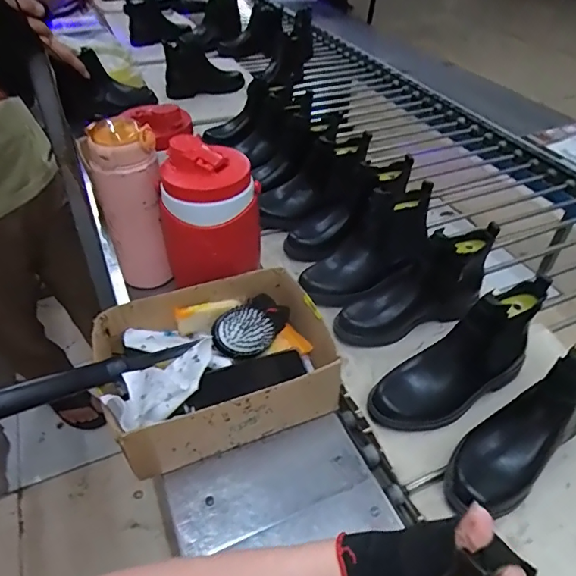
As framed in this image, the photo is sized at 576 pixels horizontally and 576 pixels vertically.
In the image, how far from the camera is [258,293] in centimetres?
70.2

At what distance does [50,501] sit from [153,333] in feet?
3.115

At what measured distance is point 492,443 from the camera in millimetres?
590

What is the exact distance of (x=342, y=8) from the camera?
2248mm

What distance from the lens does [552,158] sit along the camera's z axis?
3.809 feet

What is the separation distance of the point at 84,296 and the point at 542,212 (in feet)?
4.146

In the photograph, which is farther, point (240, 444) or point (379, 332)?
point (379, 332)

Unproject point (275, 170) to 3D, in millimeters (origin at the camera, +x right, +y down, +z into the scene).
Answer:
(-27, -251, 1035)

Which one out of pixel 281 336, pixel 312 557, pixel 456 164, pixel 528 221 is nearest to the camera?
pixel 312 557

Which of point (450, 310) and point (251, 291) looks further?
point (450, 310)

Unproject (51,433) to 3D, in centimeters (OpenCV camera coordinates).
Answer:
(-69.0, 42.3, 140.7)

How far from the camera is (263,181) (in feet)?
3.381

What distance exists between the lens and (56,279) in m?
1.354

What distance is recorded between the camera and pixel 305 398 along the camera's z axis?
22.99 inches

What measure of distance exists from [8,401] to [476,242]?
2.118 feet

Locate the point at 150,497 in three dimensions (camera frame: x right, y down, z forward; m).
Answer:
(-0.365, 0.557, 1.282)

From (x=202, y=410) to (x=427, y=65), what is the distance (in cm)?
158.9

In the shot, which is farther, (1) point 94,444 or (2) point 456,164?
(1) point 94,444

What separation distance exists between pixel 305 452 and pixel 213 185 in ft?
1.194

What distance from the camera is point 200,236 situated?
71.1 cm

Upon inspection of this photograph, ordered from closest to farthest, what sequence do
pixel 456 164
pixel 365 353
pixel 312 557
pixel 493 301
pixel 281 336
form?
pixel 312 557 → pixel 493 301 → pixel 281 336 → pixel 365 353 → pixel 456 164

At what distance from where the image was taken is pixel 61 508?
1.297 m

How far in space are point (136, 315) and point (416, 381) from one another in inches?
15.34
